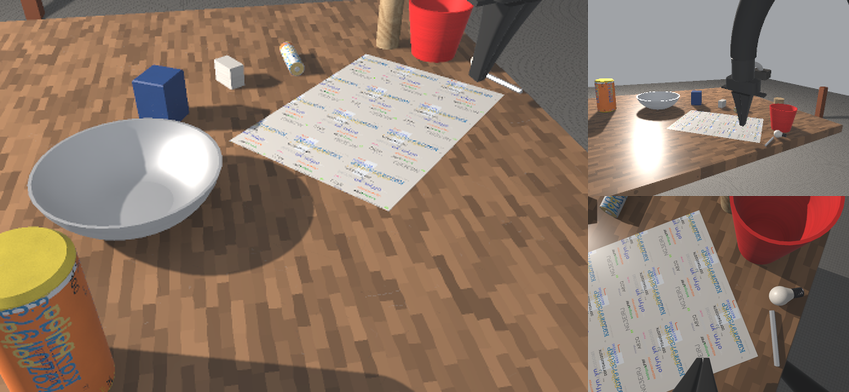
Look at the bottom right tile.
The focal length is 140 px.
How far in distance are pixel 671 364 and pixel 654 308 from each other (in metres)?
0.07

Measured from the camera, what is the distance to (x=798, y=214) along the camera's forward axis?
0.15 metres

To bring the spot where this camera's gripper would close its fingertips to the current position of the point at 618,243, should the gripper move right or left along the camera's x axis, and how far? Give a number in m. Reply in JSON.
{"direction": "left", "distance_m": 0.127}

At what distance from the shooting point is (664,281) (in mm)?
185

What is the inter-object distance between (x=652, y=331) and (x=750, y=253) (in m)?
0.15

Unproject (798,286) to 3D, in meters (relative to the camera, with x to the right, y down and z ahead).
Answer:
(0.101, -0.010, 0.175)

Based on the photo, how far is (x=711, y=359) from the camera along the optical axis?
0.17 m

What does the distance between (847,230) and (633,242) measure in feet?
4.09

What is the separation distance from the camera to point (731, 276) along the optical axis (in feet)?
0.60

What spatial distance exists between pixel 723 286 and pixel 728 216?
9.9 cm

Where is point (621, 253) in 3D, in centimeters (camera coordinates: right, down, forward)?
(-13.6, -5.6, 19.4)

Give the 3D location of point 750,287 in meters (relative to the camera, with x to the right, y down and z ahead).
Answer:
(0.041, -0.009, 0.178)

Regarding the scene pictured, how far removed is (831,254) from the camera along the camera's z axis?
890 mm

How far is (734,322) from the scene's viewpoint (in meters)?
0.17

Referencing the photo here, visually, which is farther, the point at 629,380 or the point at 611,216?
the point at 611,216

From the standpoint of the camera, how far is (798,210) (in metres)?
0.15

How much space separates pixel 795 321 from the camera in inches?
6.67

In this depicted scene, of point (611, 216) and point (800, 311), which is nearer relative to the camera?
point (800, 311)

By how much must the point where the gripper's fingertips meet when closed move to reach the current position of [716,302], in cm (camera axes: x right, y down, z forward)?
(1.2, -5.6, 4.7)

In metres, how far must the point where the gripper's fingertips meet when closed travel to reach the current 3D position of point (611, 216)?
0.24

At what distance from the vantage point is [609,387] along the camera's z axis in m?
0.17

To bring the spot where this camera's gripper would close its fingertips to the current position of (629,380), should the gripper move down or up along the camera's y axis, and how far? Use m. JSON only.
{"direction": "down", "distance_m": 0.038}

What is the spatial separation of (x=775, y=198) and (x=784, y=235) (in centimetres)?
4.5

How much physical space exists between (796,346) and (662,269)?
0.90 m
